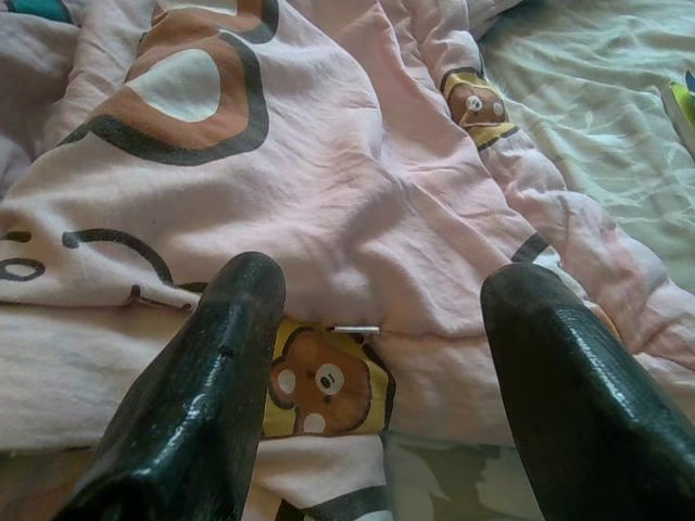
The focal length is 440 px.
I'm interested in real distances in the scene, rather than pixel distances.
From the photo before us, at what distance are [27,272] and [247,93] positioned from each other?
117mm

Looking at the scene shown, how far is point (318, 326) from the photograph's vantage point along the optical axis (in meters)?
0.17

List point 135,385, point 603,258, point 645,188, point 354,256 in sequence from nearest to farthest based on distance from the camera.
point 135,385, point 354,256, point 603,258, point 645,188

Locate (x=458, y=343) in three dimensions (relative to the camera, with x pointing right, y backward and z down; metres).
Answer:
(0.046, -0.186, 0.037)

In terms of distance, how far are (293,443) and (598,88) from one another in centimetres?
32.8

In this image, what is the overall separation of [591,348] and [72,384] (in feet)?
0.42

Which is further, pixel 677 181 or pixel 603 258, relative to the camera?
pixel 677 181

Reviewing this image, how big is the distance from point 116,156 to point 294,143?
0.07 meters

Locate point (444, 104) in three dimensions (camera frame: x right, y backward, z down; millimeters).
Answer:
(60, -279, -98)

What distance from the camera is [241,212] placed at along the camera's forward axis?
0.17m

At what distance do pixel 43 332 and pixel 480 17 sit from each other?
0.36 metres

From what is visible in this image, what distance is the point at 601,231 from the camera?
0.22 metres

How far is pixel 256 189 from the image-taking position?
0.570 ft

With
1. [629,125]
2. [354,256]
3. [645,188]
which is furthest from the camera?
[629,125]

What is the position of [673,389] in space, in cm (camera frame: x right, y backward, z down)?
(13.3, -17.8, 5.4)

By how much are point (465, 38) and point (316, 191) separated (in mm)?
196

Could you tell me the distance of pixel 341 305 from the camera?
175 mm

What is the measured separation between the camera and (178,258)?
0.492 ft

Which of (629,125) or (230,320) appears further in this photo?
(629,125)

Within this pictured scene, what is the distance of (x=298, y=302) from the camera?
16.7 cm

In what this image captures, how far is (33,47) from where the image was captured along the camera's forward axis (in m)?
0.22

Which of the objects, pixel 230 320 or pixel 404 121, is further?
pixel 404 121

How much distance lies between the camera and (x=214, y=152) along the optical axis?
17.3cm
